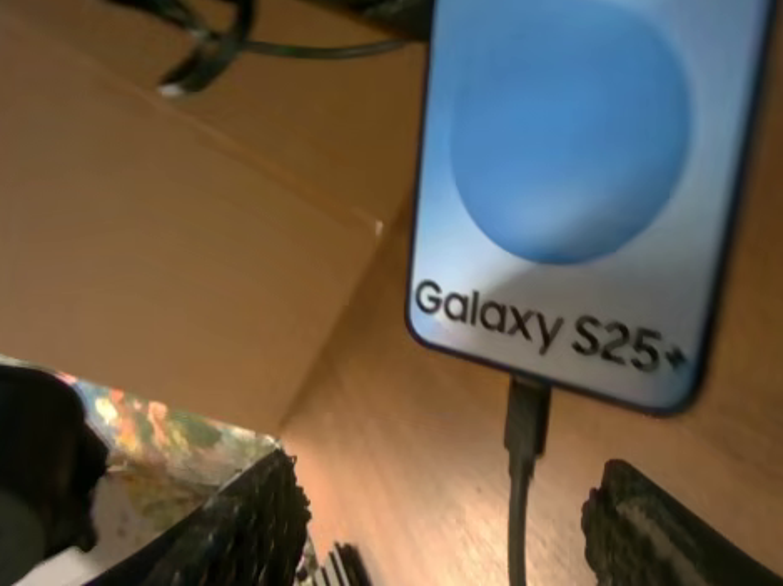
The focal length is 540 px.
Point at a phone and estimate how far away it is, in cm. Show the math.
Pixel: (595, 77)
Opposite edges: (419, 167), (735, 201)
Size in pixels = √((735 - 419)² + (201 - 167)²) = 318 px
Real size ≈ 7.2 cm
Distance from the camera = focal length × real size / size in pixels = 540 × 7.2 / 318 = 12.2 cm
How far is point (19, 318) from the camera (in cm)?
71.9
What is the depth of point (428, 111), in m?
0.135
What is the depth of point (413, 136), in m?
0.868
